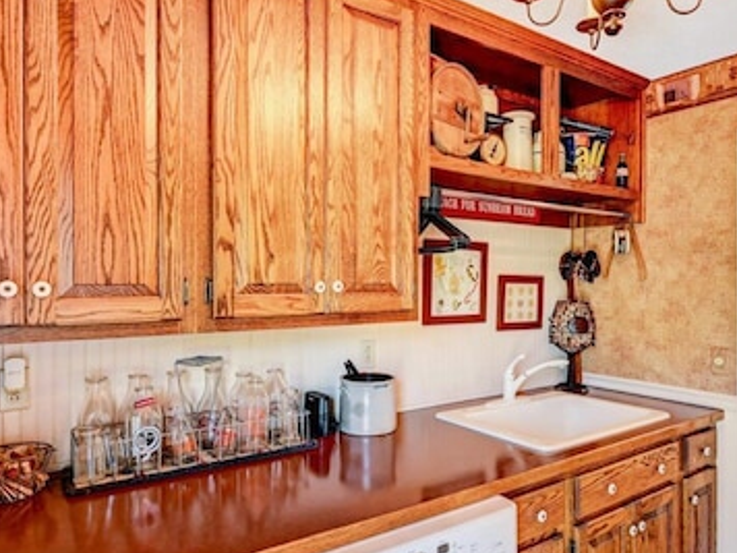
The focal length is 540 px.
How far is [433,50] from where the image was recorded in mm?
1950

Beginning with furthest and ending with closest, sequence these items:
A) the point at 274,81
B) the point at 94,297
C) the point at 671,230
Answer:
the point at 671,230, the point at 274,81, the point at 94,297

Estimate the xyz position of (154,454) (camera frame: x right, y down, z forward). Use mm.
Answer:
(-557, 468, 1444)

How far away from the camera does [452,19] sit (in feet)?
5.86

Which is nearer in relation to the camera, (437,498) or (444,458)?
(437,498)

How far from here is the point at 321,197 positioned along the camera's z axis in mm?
1511

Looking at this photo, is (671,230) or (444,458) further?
(671,230)

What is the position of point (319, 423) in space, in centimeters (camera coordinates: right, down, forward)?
(-15, 48, 176)

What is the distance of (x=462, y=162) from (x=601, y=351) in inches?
51.8

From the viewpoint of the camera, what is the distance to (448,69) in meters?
1.83

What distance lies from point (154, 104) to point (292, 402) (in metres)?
0.92

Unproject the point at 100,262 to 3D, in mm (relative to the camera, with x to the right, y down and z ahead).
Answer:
(-585, -30, 1230)

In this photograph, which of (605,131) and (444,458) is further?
(605,131)

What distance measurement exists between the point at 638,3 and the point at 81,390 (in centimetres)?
203

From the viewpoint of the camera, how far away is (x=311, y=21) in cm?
151

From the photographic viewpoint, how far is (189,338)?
166 centimetres

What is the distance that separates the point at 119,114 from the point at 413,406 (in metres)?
1.43

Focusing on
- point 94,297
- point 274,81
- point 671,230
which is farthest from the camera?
point 671,230

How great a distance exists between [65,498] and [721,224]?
2398mm

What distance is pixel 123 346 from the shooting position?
1.56 meters

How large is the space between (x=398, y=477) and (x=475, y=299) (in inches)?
42.0

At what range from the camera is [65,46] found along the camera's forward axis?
47.4 inches

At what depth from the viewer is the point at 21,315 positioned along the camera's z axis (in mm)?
1141
